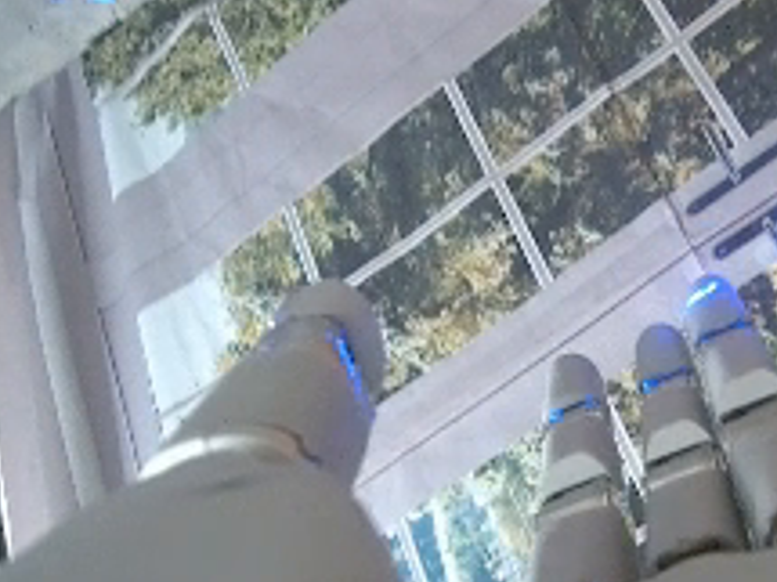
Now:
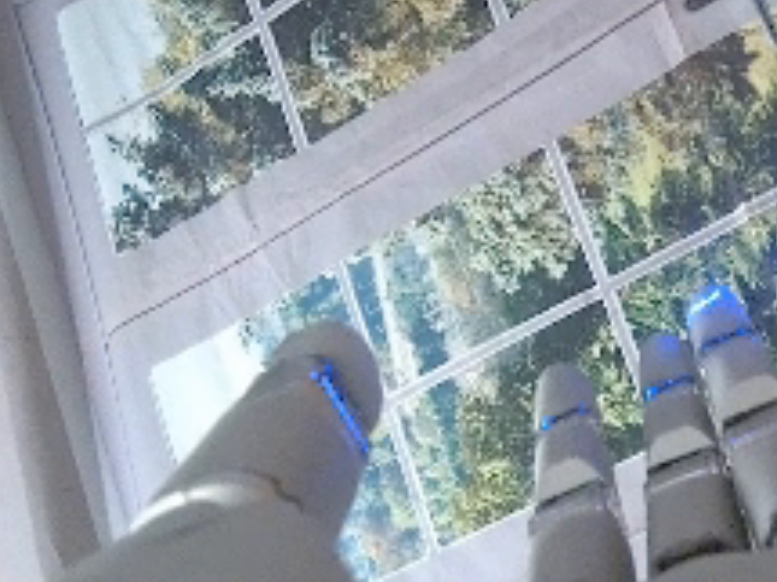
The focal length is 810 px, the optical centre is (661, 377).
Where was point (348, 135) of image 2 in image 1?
[406, 398]
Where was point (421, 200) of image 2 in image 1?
[476, 453]
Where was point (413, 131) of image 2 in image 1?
[467, 389]
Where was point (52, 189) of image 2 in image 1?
[126, 474]
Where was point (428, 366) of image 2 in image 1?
out of view
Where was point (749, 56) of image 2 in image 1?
out of view
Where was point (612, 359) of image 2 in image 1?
out of view
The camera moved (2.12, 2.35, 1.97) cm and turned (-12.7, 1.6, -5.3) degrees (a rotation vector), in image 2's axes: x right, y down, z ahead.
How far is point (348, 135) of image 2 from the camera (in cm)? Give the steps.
Same point in image 1: (406, 398)
Lens distortion: small, but non-square pixels can throw off triangulation
Estimated depth ≈ 65.7 cm
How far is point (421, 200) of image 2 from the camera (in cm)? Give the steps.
Same point in image 1: (476, 453)
Lens distortion: small, but non-square pixels can throw off triangulation
Estimated depth ≈ 63.7 cm
